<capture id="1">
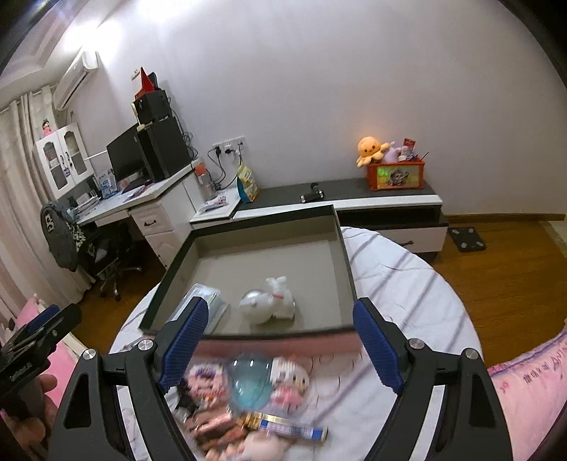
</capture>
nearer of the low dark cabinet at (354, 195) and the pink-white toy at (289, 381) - the pink-white toy
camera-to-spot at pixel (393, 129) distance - 104.7 centimetres
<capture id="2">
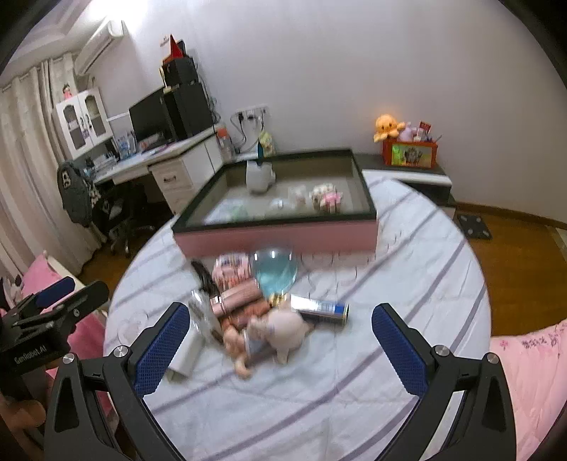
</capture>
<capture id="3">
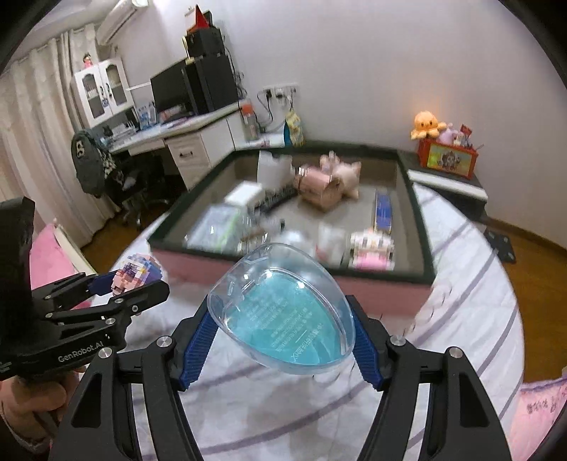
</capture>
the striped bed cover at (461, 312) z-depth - 14.6 centimetres
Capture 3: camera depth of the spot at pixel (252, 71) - 108.7 centimetres
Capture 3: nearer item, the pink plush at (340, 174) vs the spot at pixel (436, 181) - the pink plush at (340, 174)
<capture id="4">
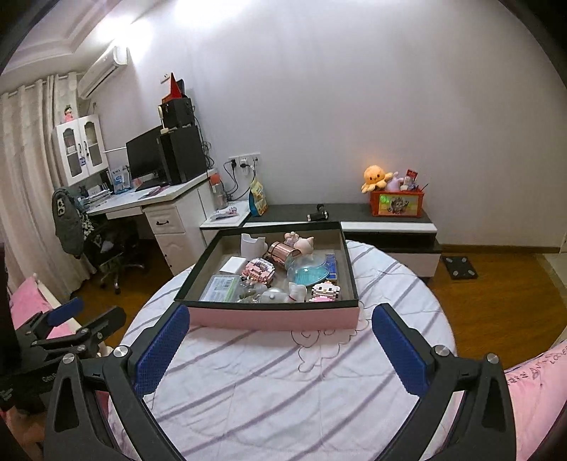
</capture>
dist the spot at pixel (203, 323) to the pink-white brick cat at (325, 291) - 20.1 centimetres
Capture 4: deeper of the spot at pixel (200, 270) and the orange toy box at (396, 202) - the orange toy box at (396, 202)
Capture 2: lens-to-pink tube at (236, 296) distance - 20.1 centimetres
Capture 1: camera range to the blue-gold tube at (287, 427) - 15.0 centimetres
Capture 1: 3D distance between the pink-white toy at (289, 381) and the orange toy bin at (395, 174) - 115.5 centimetres
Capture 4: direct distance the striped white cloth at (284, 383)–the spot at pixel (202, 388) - 10.8 centimetres
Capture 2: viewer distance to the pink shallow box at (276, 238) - 26.7 centimetres
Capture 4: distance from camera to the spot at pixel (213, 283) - 37.0 centimetres
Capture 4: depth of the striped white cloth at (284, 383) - 23.3 centimetres
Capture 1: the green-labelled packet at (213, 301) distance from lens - 28.5 centimetres
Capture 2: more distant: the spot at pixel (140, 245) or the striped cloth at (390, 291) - the spot at pixel (140, 245)
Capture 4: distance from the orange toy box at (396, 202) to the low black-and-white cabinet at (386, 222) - 13.8 centimetres
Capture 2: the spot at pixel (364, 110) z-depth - 109.7 centimetres
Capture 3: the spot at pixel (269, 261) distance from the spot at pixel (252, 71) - 149.2 centimetres
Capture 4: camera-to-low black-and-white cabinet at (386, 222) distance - 113.5 centimetres
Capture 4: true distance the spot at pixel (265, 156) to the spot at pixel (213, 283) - 123.5 centimetres
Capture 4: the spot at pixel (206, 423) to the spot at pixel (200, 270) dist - 27.7 centimetres
